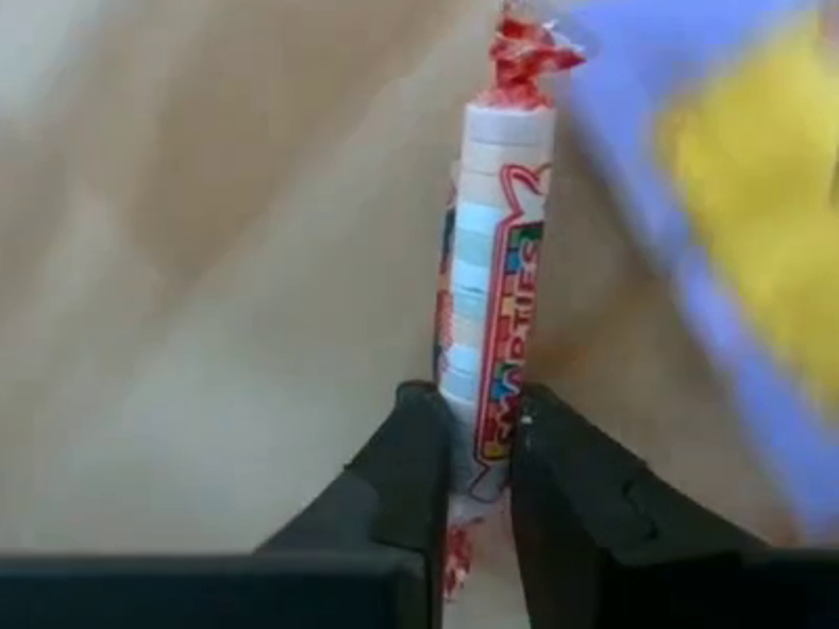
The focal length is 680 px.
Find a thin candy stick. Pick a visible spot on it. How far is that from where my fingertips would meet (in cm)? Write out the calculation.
Where the fingertips would meet: at (471, 412), depth ≈ 11.0 cm
Thin candy stick: at (489, 267), depth ≈ 8.8 cm
Forward = object depth - fingertip depth = 8.8 - 11.0 = -2.2 cm
Right of the fingertips ≈ 0.0 cm
Down from the fingertips ≈ -2.2 cm
Straight-line distance = sqrt(forward^2 + right^2 + down^2) = sqrt((-2.2)^2 + 0.0^2 + (-2.2)^2) = 3.1 cm
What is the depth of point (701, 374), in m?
0.107
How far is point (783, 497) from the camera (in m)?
0.111
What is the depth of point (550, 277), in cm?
10.5
